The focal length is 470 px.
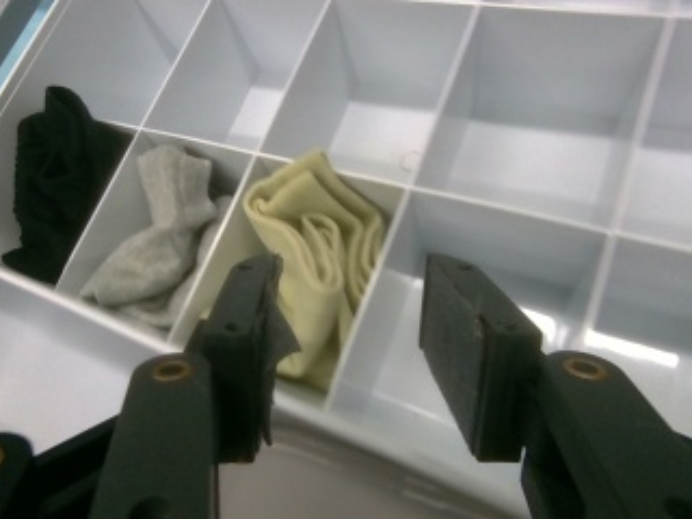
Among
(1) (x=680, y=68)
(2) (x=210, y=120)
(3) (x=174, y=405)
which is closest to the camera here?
(3) (x=174, y=405)

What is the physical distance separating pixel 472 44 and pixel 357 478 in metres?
0.17

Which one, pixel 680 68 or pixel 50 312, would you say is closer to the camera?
pixel 680 68

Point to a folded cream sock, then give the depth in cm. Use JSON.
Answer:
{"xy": [321, 232], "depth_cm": 16.3}

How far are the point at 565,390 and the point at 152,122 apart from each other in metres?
0.19

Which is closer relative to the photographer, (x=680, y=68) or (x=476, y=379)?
(x=476, y=379)

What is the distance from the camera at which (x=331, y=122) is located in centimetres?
22.9

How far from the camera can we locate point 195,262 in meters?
0.19

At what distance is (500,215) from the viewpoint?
15.0 cm

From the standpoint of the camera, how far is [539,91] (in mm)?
207

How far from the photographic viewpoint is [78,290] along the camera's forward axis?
0.18 meters

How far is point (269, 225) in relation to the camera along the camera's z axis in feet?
0.52

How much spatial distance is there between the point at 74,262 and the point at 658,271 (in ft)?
0.67

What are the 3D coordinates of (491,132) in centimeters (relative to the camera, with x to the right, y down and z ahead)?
(6.6, -5.8, 22.1)

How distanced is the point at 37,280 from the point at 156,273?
1.87 inches

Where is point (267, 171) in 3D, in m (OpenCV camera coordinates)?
(-0.031, -0.034, 0.180)

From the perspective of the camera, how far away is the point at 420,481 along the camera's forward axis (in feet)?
0.57

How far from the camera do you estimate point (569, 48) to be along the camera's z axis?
0.599ft

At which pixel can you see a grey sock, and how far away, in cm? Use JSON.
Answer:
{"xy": [158, 228], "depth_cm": 18.1}

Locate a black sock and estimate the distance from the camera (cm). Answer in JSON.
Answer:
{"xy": [57, 171], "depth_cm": 19.1}
